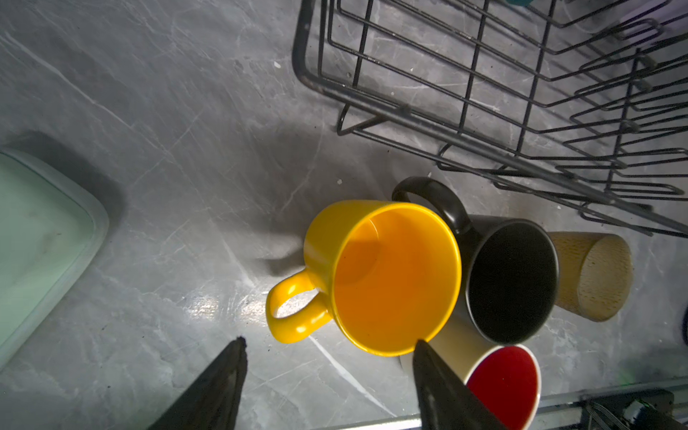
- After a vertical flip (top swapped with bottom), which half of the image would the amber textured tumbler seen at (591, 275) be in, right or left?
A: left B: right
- B
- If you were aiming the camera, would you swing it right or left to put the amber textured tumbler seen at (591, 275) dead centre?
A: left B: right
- B
